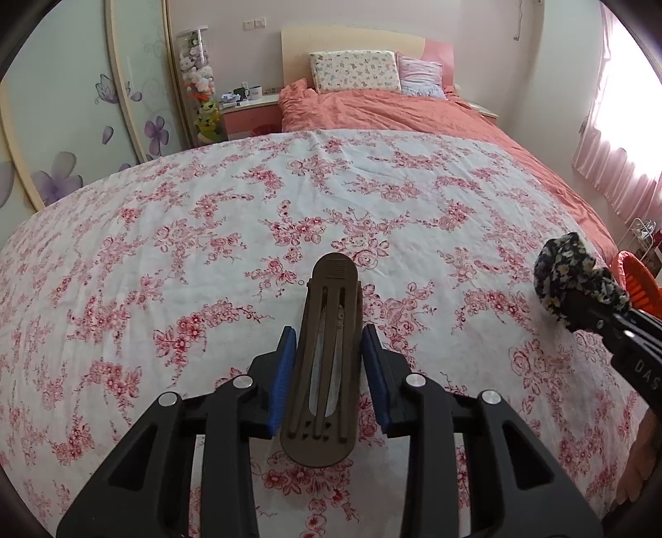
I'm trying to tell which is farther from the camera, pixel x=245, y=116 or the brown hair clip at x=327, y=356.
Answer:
Pixel x=245, y=116 sits farther back.
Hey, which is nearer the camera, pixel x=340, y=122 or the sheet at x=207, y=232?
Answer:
Should be the sheet at x=207, y=232.
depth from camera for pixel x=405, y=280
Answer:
Somewhere near 15.7cm.
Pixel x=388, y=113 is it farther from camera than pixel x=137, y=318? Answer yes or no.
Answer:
Yes.
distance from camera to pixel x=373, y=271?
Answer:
16.2cm or so.
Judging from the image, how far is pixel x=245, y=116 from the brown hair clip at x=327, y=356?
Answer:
187.0cm
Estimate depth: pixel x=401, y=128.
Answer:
Somewhere near 104.3cm.
